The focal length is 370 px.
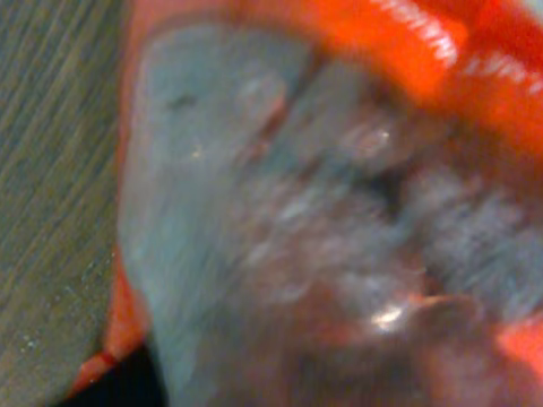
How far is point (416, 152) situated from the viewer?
0.08 meters

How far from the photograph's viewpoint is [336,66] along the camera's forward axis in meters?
0.08

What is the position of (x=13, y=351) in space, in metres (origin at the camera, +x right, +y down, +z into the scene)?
(-0.091, 0.052, 0.135)

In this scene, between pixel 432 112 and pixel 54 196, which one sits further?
pixel 54 196

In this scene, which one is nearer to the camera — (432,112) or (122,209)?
(432,112)

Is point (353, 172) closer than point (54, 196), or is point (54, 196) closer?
point (353, 172)

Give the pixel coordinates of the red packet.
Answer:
[525,102]

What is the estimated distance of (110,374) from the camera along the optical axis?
66 millimetres

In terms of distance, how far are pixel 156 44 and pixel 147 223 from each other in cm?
4.4

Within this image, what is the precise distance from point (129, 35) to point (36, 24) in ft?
0.08

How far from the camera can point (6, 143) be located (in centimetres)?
10.4

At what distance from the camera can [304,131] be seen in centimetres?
8.3

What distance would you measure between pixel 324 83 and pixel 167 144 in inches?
1.57

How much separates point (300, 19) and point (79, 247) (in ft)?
0.29

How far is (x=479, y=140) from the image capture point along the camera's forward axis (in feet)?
0.26

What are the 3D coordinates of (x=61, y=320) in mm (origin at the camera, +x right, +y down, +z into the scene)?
(-69, 39, 125)

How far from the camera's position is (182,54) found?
83 mm

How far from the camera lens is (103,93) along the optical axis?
0.304ft
